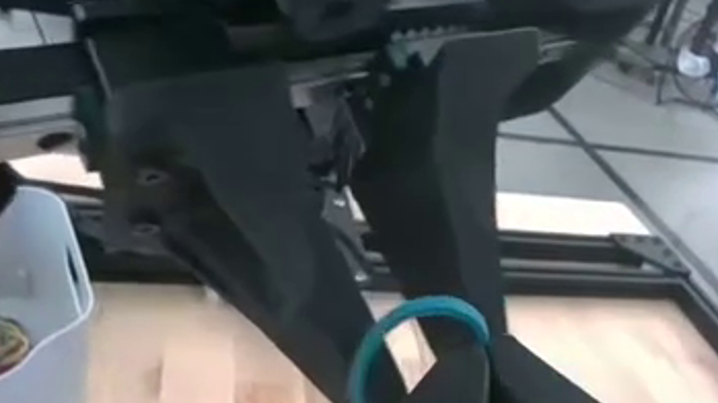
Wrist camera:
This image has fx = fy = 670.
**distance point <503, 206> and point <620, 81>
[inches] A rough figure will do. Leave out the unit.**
161

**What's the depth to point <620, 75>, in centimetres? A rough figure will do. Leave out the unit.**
448

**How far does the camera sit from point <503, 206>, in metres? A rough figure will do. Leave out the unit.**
0.69

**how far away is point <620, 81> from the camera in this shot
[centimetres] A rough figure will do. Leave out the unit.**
438

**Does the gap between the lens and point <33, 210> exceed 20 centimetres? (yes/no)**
yes

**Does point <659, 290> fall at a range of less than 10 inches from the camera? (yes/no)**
no

